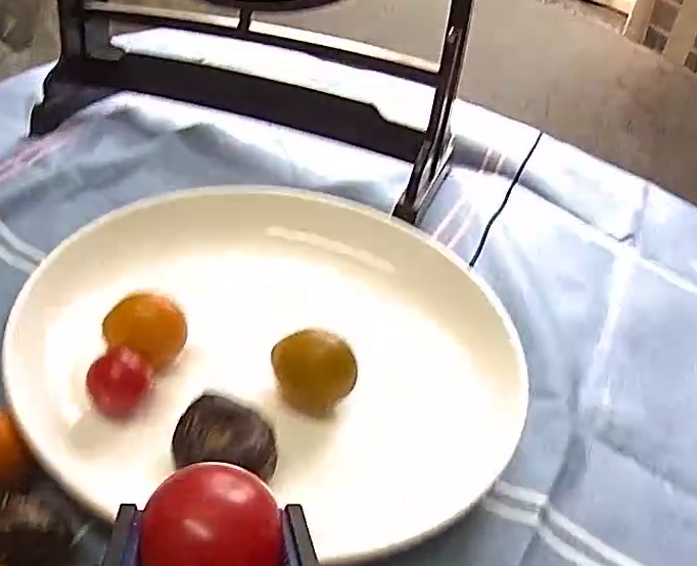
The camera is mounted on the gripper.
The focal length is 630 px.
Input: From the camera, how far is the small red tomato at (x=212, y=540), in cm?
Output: 9.6 cm
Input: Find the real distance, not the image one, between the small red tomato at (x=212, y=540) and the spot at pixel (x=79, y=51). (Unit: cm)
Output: 55.9 cm
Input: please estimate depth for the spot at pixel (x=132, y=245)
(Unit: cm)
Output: 35.5 cm
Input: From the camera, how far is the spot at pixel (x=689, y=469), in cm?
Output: 32.0 cm
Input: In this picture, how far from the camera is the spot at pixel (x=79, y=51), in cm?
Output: 53.2 cm
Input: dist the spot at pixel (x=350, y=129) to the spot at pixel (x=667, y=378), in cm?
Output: 30.1 cm
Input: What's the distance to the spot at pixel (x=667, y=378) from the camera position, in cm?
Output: 38.1 cm
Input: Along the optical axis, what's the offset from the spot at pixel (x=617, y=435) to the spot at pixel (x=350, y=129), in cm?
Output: 16.5 cm
